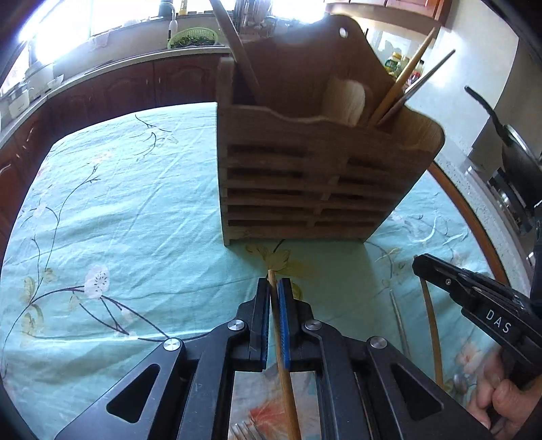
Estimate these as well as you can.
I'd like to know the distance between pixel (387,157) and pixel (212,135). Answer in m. 0.23
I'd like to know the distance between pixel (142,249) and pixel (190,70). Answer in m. 1.11
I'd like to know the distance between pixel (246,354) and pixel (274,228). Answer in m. 0.10
